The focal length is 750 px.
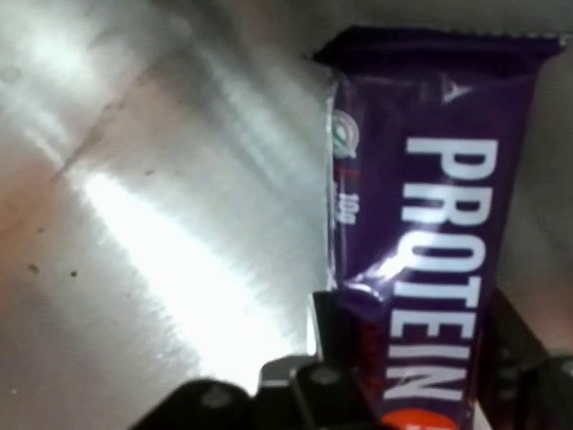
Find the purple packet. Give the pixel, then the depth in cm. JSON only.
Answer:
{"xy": [439, 108], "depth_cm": 13.5}

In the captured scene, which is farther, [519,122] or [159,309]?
[159,309]

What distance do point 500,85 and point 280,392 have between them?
0.066 meters

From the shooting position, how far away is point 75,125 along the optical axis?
16.8 centimetres

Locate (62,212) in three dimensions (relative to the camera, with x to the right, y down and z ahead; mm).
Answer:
(-53, 0, 175)

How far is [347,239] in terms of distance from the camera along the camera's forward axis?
14.4 cm

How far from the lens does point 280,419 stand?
0.400 ft

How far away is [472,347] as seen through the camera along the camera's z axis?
0.149 m

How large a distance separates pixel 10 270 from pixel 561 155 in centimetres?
13.0

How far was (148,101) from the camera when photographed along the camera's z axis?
0.164 metres

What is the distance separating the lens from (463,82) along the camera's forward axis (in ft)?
0.439

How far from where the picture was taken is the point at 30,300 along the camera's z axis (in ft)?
0.602

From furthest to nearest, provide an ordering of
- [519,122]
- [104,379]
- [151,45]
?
[104,379], [151,45], [519,122]

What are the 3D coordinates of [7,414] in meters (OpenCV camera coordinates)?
(-0.075, 0.054, 0.196)

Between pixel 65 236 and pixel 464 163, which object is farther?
pixel 65 236

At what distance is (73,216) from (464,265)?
0.298 feet

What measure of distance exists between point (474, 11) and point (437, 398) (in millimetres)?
79

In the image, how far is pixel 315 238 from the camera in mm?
169
